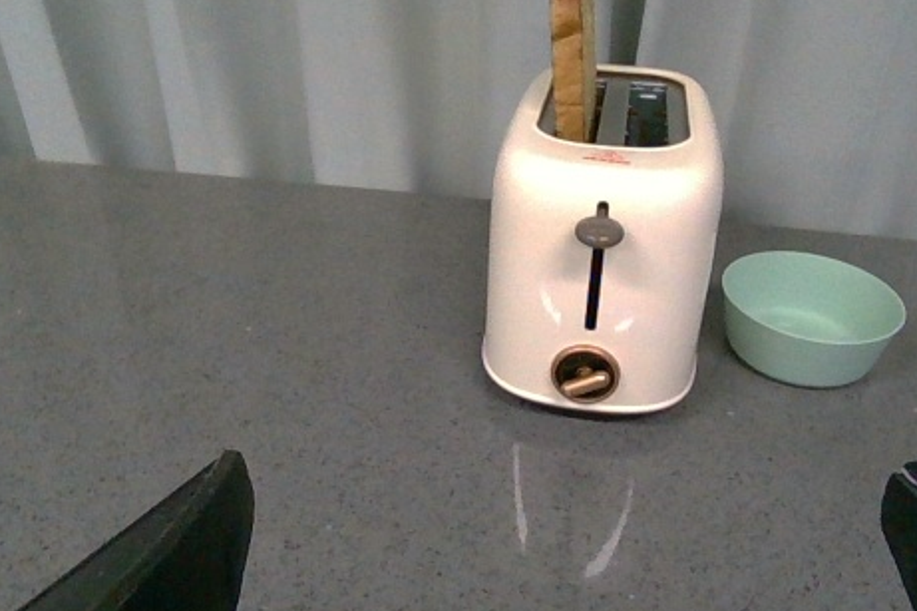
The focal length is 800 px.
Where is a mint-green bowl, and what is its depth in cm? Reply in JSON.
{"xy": [812, 321], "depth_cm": 58.2}
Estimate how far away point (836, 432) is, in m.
0.480
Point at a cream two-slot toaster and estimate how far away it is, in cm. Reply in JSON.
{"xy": [603, 221], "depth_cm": 39.1}
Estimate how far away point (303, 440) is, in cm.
46.6
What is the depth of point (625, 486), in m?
0.438
